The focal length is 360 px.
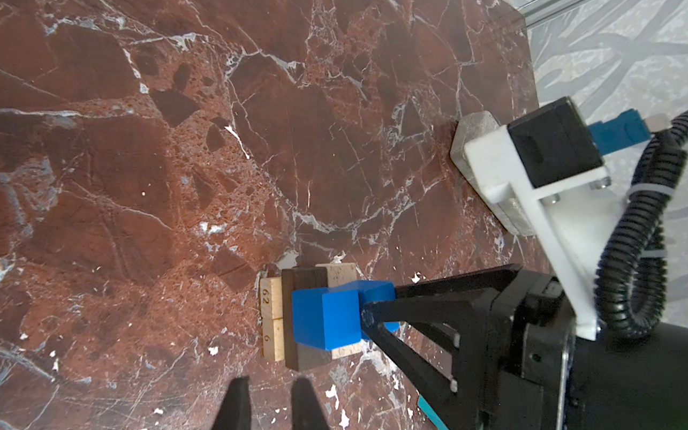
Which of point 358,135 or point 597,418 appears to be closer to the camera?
point 597,418

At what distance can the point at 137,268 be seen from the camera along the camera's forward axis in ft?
0.63

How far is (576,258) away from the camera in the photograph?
174 millimetres

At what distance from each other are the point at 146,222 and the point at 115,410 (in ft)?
0.31

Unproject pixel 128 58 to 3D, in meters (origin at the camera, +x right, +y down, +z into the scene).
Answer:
(-0.133, -0.090, 0.197)

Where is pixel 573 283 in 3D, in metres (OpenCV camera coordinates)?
(0.090, 0.025, 0.169)

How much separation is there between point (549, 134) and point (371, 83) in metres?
0.22

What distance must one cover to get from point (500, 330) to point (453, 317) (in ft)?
0.07

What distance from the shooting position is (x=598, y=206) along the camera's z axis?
0.17 meters

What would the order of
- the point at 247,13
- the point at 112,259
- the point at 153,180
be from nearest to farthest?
1. the point at 112,259
2. the point at 153,180
3. the point at 247,13

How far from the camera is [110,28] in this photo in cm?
19.1

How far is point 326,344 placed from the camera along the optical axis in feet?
0.69

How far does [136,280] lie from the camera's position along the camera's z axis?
19.1 centimetres

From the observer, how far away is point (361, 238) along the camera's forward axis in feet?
1.08

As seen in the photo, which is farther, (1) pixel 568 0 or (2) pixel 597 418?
(1) pixel 568 0

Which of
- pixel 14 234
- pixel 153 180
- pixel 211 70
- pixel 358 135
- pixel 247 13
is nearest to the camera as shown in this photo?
pixel 14 234

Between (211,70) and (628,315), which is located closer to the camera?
(628,315)

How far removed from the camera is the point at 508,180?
181 millimetres

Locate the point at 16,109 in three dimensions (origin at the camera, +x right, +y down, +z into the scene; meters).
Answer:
(-0.167, -0.050, 0.154)

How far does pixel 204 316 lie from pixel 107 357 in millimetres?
57

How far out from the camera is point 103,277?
0.584ft

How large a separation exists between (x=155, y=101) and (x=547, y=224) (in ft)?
0.71

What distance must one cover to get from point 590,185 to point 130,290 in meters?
0.23
